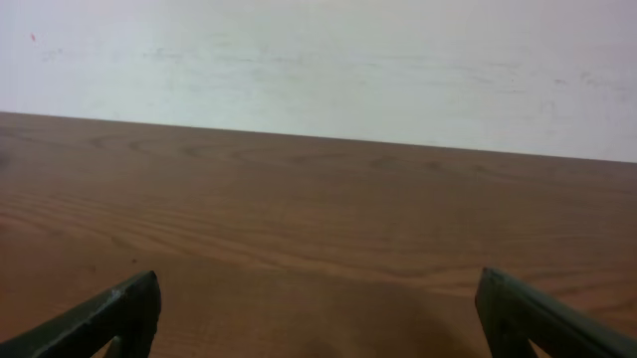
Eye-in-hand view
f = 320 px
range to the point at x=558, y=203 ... 17 inches
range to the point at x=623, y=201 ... 17 inches
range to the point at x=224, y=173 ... 19 inches
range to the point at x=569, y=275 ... 13 inches
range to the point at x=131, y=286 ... 3 inches
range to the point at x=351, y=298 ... 12 inches
